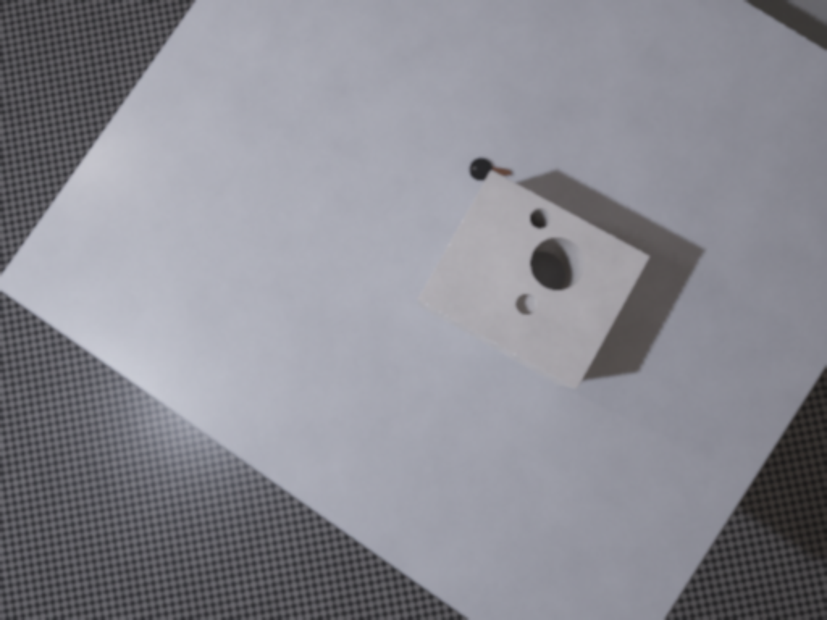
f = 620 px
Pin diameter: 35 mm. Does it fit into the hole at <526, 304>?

No.

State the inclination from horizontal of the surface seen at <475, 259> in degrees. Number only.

0

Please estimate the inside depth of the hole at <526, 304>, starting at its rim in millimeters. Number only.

11

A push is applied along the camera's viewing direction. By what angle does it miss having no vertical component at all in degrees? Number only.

86

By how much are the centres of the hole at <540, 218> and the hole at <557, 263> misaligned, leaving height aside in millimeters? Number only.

42

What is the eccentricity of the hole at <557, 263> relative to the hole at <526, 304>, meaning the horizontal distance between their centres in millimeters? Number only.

44

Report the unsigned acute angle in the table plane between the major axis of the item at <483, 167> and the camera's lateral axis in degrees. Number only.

10

